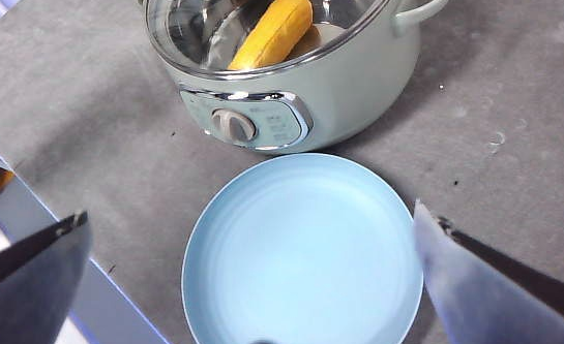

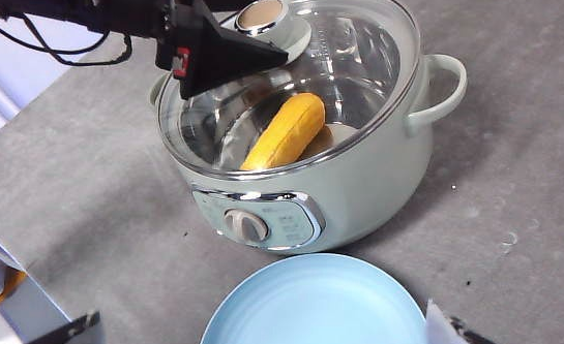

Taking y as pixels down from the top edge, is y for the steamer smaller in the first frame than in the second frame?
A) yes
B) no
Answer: A
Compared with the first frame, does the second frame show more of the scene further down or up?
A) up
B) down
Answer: A
